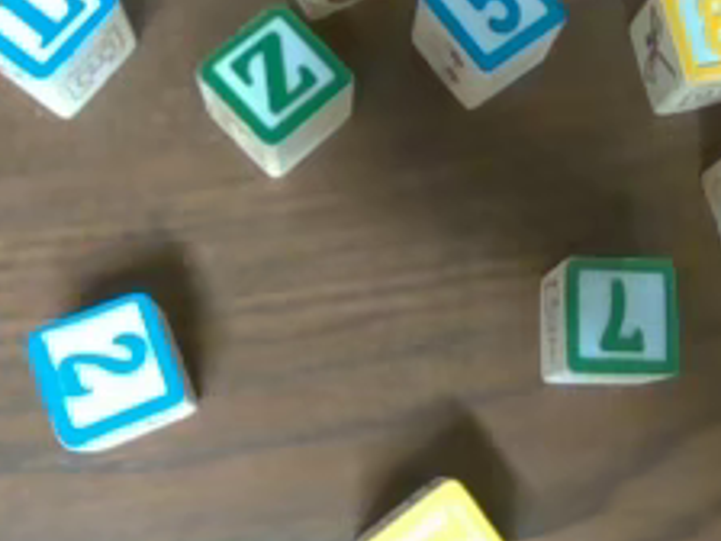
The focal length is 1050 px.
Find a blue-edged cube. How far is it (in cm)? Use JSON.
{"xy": [101, 352], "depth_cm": 24.7}
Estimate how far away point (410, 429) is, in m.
0.285
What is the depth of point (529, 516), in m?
0.284
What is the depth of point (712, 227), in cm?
31.3
